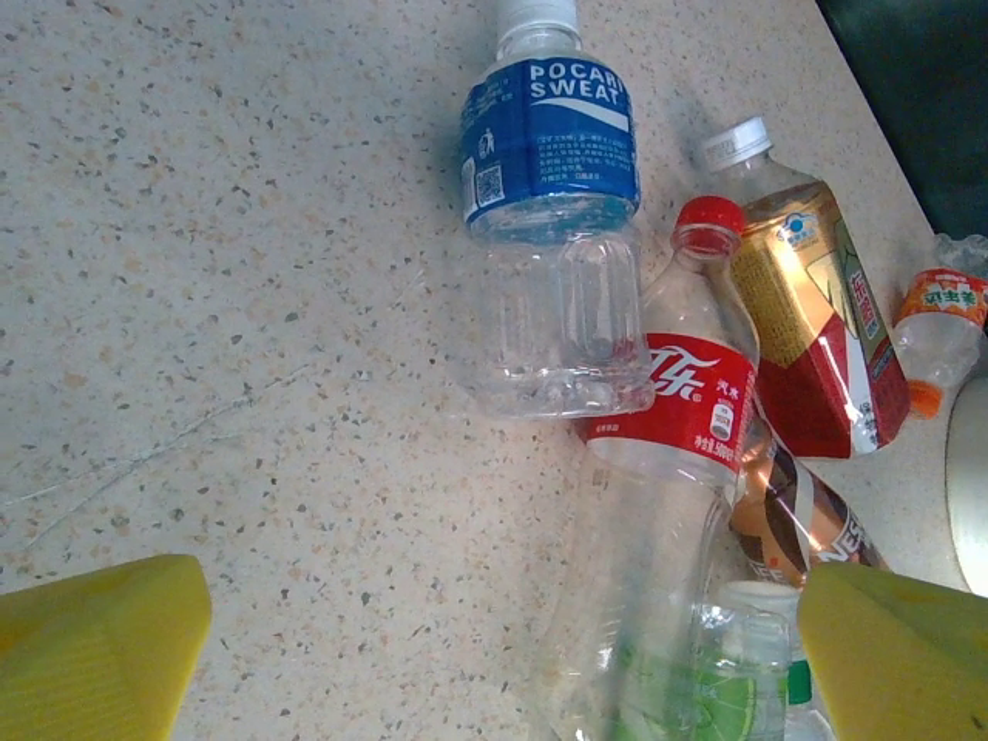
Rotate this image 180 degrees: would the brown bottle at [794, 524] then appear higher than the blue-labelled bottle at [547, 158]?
Yes
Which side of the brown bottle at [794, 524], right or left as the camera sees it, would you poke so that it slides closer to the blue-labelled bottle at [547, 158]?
Right
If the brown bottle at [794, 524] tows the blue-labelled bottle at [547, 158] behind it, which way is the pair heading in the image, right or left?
Right
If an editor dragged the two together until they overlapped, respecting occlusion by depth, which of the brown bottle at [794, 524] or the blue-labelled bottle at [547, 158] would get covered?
The brown bottle
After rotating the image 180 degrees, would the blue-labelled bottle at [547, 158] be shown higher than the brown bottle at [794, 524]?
No
